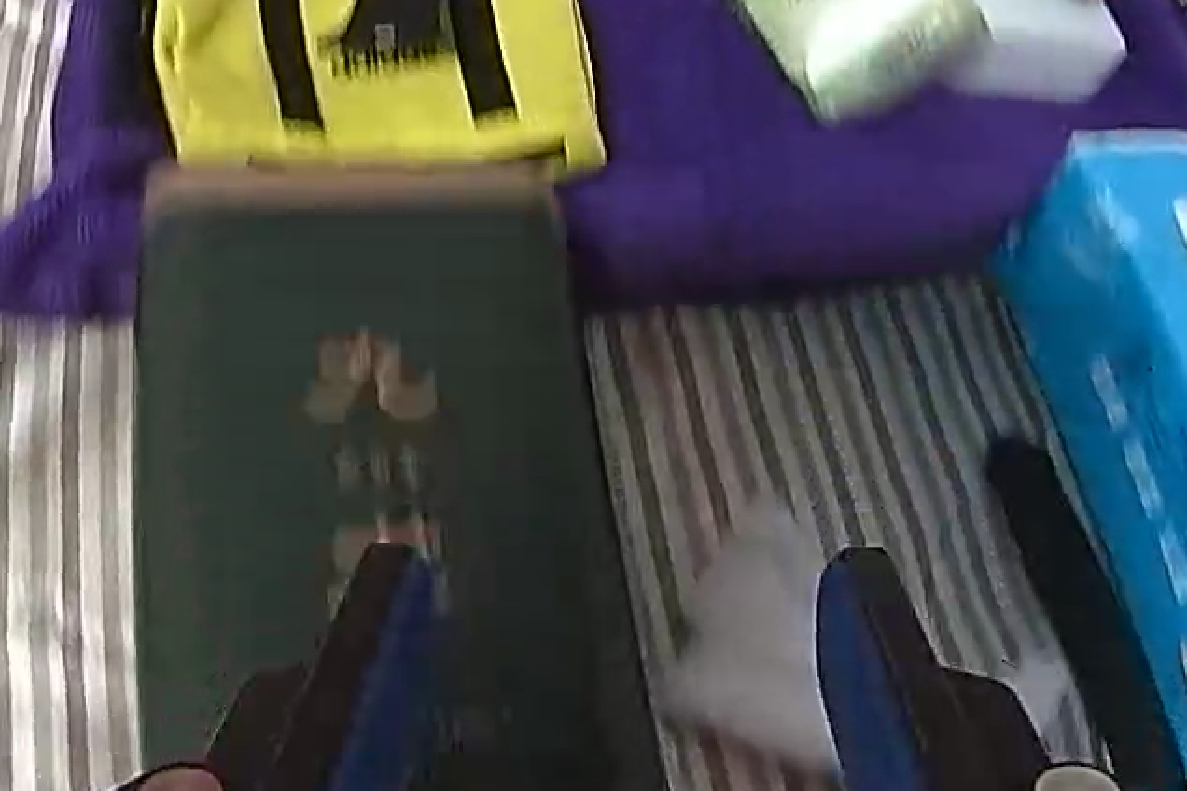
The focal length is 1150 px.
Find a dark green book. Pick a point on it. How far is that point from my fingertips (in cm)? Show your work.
Where the fingertips would meet: pixel (624, 585), depth ≈ 13.1 cm
Dark green book: pixel (366, 463), depth ≈ 17.4 cm
Ahead = object depth − fingertip depth = 17.4 − 13.1 = 4.3 cm
Right of the fingertips ≈ -4.0 cm
Down from the fingertips ≈ -0.7 cm
Total distance = √(ahead² + right² + down²) = √(4.3² + (-4.0)² + (-0.7)²) = 5.9 cm
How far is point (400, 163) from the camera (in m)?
0.21
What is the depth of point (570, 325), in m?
0.20
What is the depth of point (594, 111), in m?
0.28
